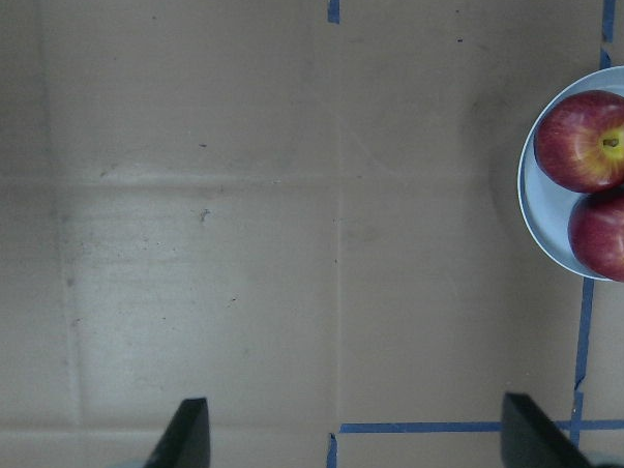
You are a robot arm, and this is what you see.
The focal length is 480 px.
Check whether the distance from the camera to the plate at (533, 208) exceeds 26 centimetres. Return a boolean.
true

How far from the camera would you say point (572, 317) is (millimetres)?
449 millimetres

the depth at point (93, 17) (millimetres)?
410 millimetres

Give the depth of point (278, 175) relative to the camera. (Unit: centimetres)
43.0 centimetres

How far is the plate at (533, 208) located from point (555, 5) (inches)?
6.9 inches

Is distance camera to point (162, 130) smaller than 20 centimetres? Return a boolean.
false

